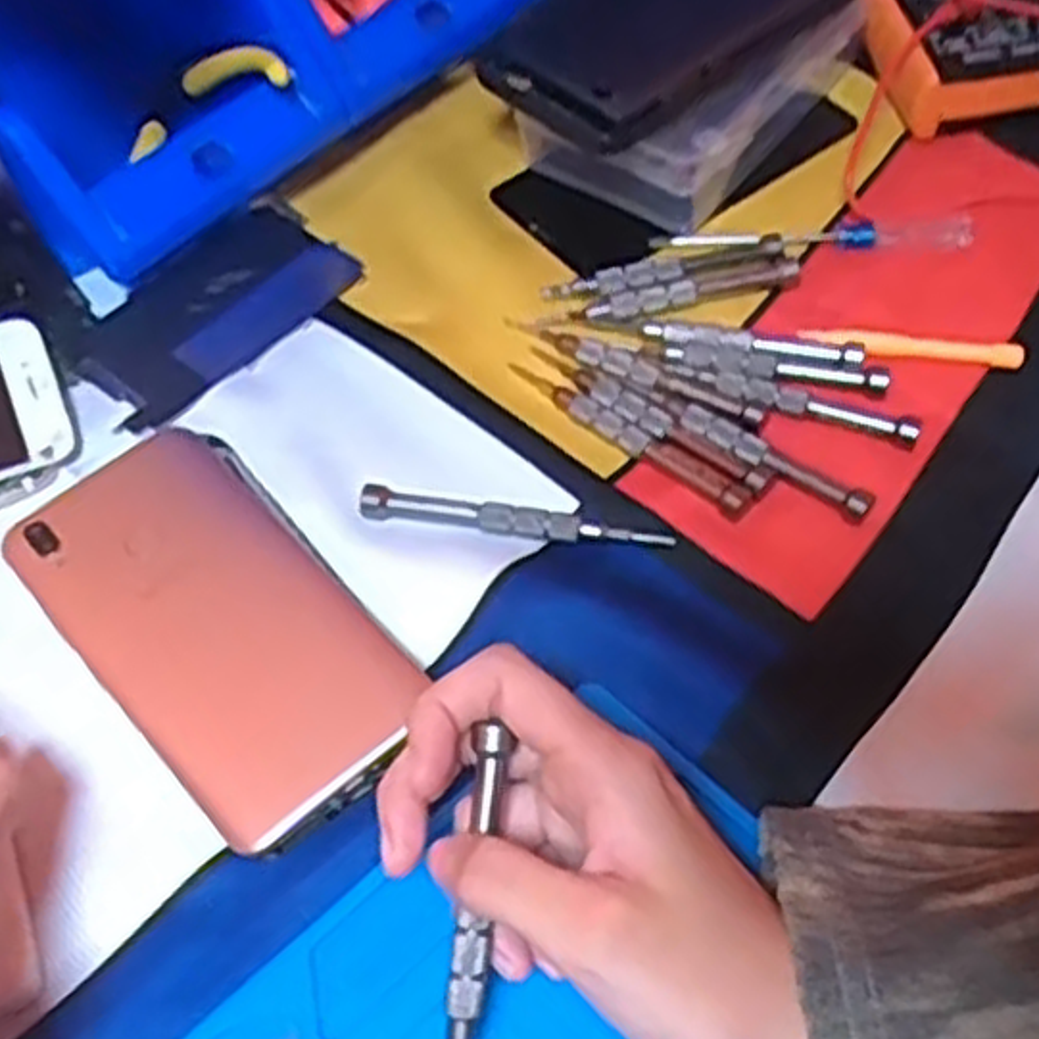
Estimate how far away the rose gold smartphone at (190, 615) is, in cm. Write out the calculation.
Edge pixels: (97, 470), (352, 791)
True size parallel to the image plane ≈ 12.8 cm
Size in pixels = sqrt((352 - 97)^2 + (791 - 470)^2) = 410 px
Focal length ≈ 1200 px
Distance from the camera = focal length * true size / size in pixels = 1200 * 12.8 / 410 = 37.5 cm
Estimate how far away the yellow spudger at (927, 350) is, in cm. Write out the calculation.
Edge pixels: (803, 340), (1024, 358)
True size parallel to the image plane ≈ 8.2 cm
Size in pixels = sqrt((1024 - 803)^2 + (358 - 340)^2) = 222 px
Distance from the camera = focal length * true size / size in pixels = 1200 * 8.2 / 222 = 44.3 cm
